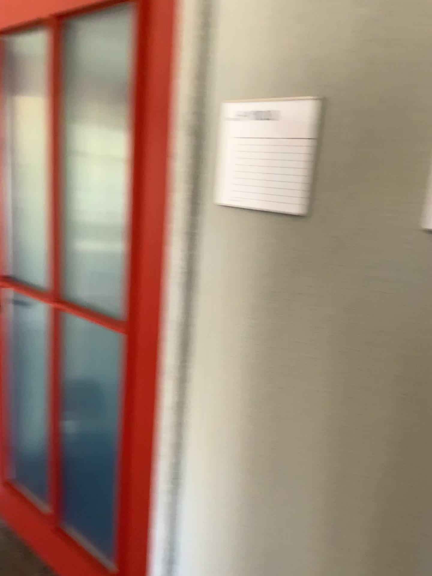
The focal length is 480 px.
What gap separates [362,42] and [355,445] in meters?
0.72

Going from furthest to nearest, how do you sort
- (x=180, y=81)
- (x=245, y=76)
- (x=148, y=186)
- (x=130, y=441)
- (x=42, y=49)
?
(x=42, y=49) → (x=130, y=441) → (x=148, y=186) → (x=180, y=81) → (x=245, y=76)

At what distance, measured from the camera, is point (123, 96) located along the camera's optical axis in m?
2.18

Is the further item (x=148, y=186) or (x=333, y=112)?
(x=148, y=186)

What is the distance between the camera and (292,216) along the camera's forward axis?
36.6 inches

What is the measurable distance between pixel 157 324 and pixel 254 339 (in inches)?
13.7

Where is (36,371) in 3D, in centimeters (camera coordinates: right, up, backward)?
(-82, -41, -220)

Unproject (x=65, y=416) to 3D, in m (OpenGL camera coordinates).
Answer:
(-0.55, -0.49, -1.75)

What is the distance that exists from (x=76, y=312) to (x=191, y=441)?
0.65 metres

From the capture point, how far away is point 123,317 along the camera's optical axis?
135 cm

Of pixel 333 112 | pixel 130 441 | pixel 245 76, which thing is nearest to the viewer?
pixel 333 112

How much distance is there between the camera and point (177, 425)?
1.18m

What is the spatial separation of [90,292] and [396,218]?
106 cm

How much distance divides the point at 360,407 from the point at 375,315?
7.0 inches

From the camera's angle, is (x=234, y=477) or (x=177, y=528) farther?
(x=177, y=528)

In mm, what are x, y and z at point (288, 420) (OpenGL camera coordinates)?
(151, -287, -987)

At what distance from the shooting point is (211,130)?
3.31ft

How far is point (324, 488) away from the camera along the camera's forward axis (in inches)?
37.6

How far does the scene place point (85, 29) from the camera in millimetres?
2479

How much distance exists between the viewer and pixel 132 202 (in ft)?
3.89

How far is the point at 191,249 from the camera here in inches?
42.6

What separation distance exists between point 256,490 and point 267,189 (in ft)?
2.17

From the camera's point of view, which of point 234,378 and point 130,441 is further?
point 130,441
